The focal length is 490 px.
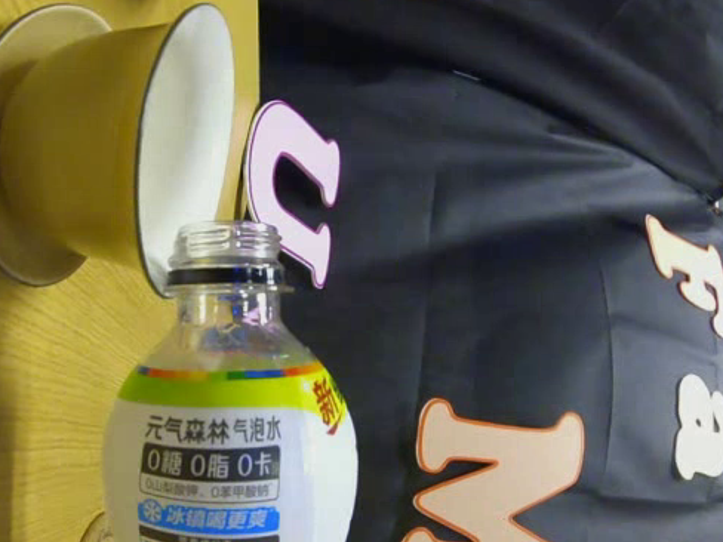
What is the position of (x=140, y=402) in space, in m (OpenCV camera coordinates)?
(-0.043, 0.028, 0.083)

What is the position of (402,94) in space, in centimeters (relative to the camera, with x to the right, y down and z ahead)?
(10.7, -42.6, 95.1)

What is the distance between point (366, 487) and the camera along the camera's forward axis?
660 mm

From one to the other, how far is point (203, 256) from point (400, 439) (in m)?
0.68

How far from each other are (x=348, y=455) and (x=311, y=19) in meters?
0.95

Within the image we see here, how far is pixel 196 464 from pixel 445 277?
2.745 feet

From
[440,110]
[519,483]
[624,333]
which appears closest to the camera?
[519,483]

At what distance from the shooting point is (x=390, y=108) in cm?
95.6

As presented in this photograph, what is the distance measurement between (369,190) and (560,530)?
2.593 ft

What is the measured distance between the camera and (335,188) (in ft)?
3.04

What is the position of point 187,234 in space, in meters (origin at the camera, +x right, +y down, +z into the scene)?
(-0.039, -0.010, 0.104)

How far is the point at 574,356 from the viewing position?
823mm

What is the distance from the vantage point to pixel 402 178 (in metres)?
0.96

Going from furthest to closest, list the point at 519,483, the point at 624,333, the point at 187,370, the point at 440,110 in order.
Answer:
the point at 440,110
the point at 624,333
the point at 519,483
the point at 187,370

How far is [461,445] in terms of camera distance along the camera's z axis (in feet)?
2.28

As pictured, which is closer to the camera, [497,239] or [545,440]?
[545,440]

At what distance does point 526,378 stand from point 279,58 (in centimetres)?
83.7

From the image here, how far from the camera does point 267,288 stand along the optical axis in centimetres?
10.6

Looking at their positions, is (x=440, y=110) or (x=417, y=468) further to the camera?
(x=440, y=110)

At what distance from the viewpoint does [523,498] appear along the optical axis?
669 mm

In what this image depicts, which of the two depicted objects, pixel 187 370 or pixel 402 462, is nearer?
pixel 187 370

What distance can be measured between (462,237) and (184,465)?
35.50 inches

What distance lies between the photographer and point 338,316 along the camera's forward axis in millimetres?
833
